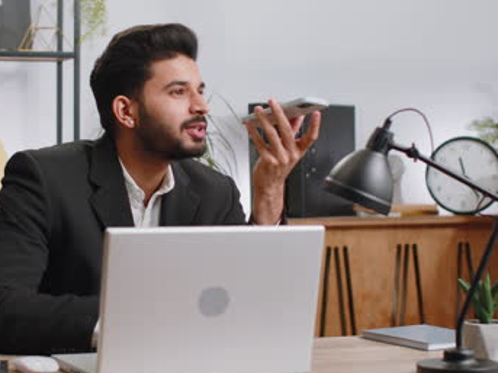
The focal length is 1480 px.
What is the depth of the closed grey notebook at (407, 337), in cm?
280.2
